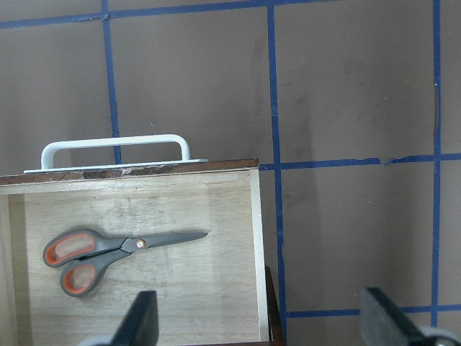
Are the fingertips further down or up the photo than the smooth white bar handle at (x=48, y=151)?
The fingertips are further down in the photo.
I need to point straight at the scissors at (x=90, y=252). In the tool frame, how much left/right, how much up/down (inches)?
The in-plane displacement from the gripper axis to the scissors at (x=90, y=252) amounts to 7.1 inches to the left and 2.3 inches down.
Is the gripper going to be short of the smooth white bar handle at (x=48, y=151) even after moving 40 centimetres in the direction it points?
Nope.
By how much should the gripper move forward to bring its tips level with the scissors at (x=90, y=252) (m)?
Something like 0.232 metres.
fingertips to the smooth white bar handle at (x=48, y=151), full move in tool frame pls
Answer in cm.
It's 22.2 centimetres to the left, 6.2 centimetres up and 22.7 centimetres forward in the gripper's frame.
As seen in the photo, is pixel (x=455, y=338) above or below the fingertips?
Pixel (x=455, y=338) appears below the fingertips in the photo.
